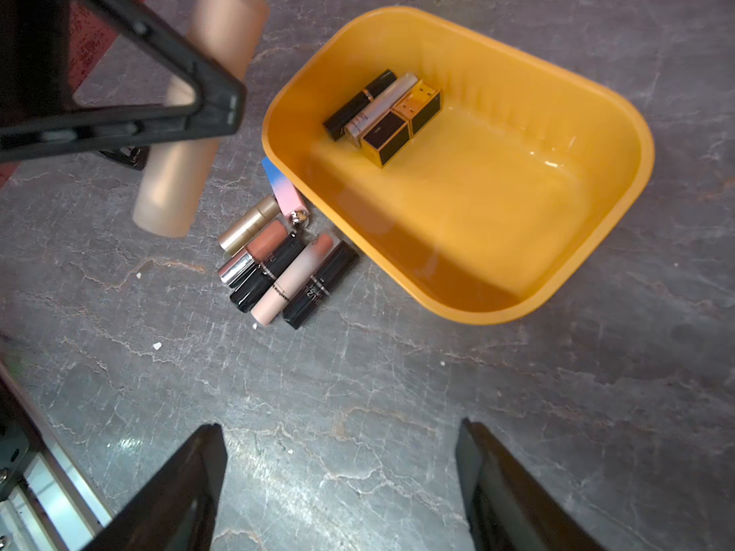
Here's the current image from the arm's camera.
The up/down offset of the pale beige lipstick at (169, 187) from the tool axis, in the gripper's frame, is 5.3 centimetres up.
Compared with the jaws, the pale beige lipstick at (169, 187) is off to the left.
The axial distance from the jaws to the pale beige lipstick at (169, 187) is 5.4 centimetres.
